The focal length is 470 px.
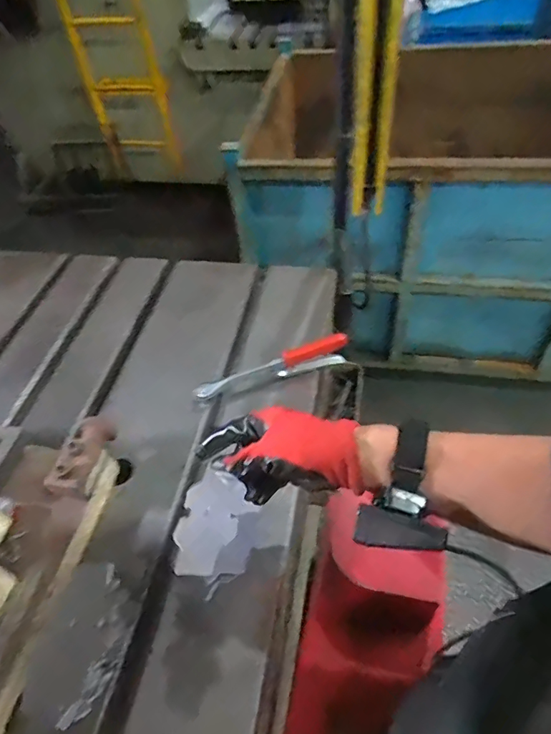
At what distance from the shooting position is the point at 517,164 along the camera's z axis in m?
1.509

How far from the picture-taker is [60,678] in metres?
0.454

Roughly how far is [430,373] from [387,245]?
0.684 m

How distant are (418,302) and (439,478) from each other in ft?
5.405

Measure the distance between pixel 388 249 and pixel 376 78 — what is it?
3.764ft

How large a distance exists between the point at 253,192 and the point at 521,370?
56.51 inches

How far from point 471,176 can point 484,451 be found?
1.439 metres

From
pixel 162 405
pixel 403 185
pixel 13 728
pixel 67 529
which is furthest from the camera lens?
pixel 403 185

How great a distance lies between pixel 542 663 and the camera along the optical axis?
8.63 inches

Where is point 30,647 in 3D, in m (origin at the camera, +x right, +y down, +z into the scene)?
(-0.239, 0.274, 0.460)

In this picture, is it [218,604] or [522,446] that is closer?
[522,446]

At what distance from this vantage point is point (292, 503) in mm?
539

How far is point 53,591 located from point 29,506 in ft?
0.334

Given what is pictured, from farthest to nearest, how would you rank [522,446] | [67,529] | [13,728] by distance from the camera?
[67,529] > [13,728] > [522,446]

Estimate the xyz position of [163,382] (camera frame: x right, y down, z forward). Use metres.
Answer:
(-0.169, 0.023, 0.711)

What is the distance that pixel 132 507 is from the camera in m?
0.563

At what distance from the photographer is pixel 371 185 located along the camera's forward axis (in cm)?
88.5

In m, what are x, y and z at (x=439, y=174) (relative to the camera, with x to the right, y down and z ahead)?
(0.532, -0.625, 1.534)

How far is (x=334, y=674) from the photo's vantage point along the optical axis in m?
0.506

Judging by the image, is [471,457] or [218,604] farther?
[218,604]

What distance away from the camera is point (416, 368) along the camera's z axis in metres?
2.178

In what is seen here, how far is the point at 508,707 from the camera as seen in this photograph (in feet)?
0.739

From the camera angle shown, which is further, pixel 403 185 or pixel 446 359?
pixel 446 359
